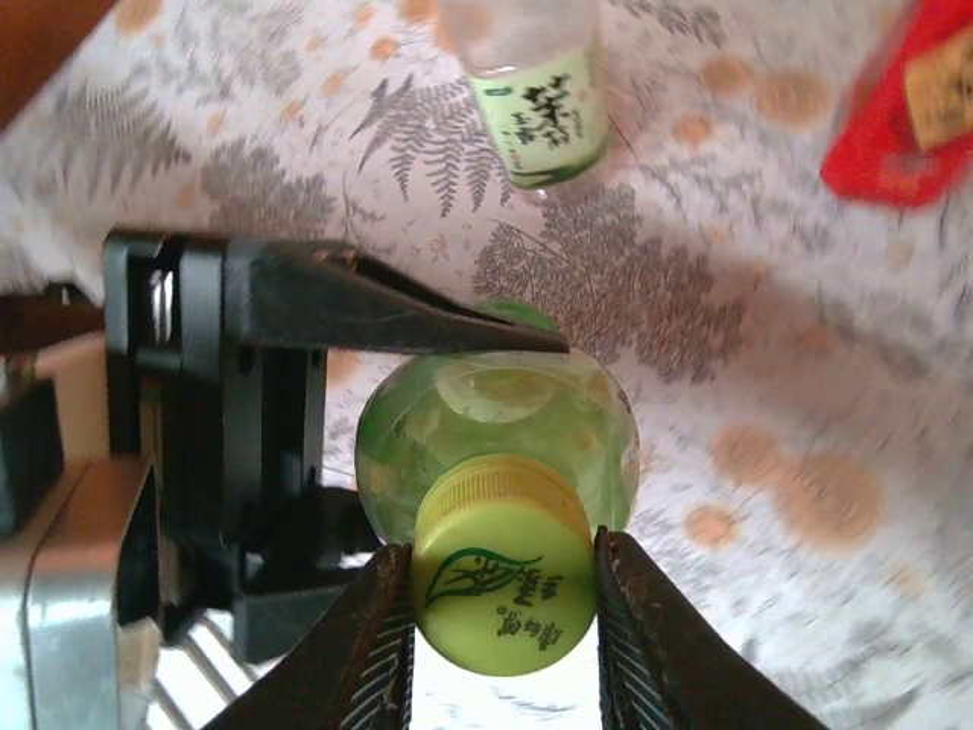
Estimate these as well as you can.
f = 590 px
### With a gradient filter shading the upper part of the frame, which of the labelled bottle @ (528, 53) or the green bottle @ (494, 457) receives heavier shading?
The labelled bottle.

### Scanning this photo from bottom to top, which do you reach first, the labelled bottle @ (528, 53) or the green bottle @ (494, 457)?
The green bottle.

